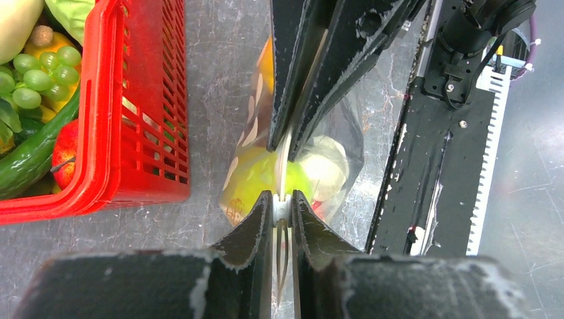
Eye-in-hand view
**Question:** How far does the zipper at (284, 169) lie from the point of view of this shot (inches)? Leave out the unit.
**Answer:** 6

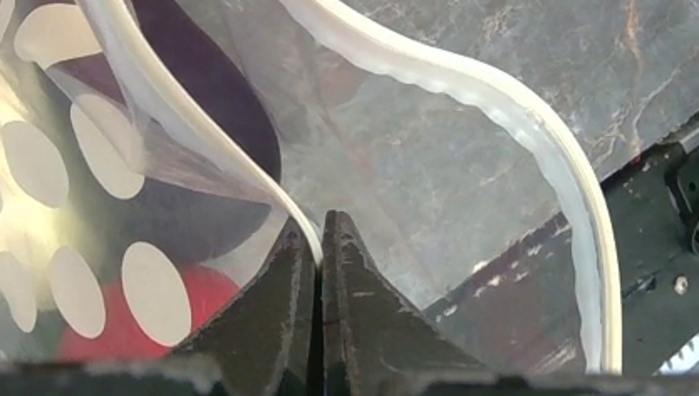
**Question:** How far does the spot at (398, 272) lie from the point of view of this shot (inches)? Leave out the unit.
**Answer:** 16

